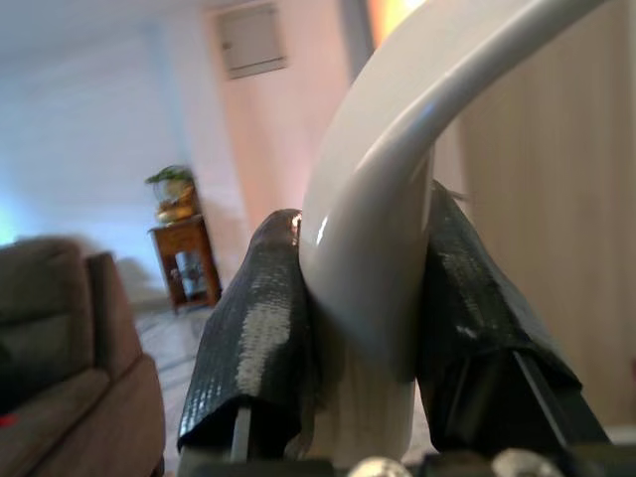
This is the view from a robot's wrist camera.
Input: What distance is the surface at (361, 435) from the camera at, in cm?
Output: around 8.1cm
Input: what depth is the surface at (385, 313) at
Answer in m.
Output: around 0.064m
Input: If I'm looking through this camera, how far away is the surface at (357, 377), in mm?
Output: around 71mm
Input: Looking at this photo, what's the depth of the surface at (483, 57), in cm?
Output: around 7.7cm
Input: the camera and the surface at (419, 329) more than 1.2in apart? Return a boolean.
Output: true
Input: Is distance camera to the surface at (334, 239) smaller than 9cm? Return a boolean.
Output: true
